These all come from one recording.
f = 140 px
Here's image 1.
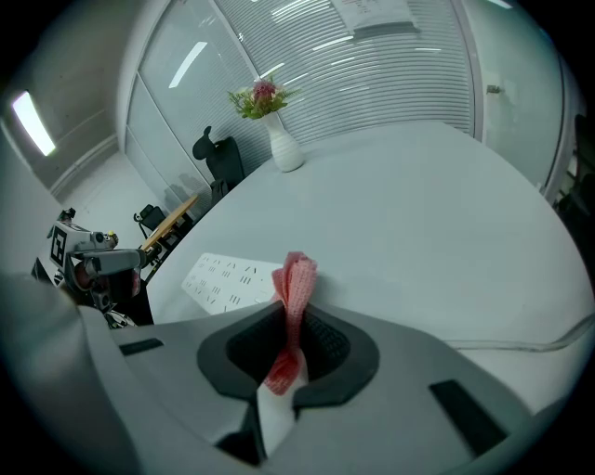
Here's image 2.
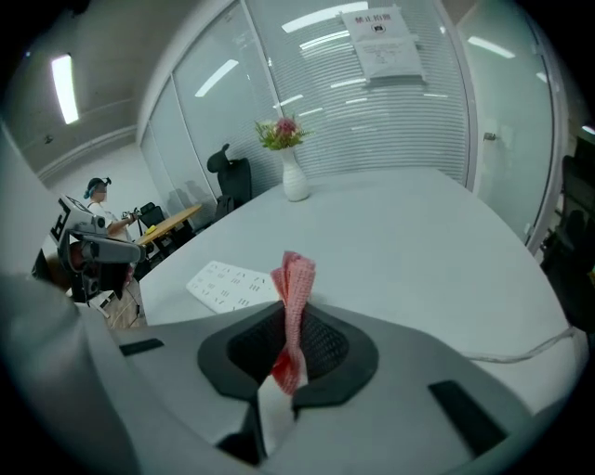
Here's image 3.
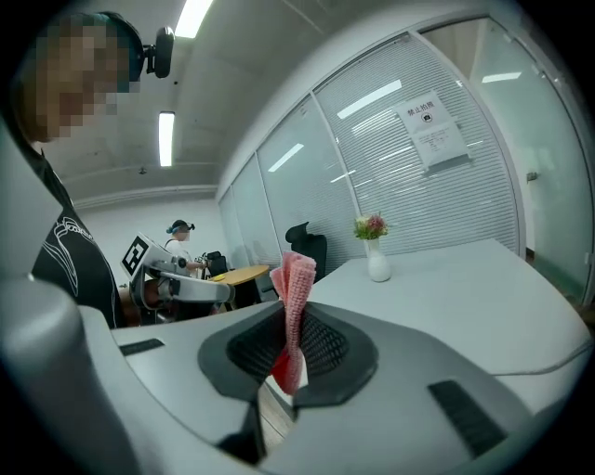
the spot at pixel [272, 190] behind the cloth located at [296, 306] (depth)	1705 mm.
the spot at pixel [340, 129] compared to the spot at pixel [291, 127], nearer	The spot at pixel [340, 129].
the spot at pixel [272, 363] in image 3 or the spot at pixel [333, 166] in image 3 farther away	The spot at pixel [333, 166] in image 3.
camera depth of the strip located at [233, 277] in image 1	173 mm.
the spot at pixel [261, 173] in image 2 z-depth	1105 mm.
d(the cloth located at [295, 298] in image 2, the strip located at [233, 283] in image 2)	156 mm.
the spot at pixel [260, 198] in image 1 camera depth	412 mm.
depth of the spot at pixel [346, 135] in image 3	991 mm.
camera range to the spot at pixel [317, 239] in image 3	1237 mm.
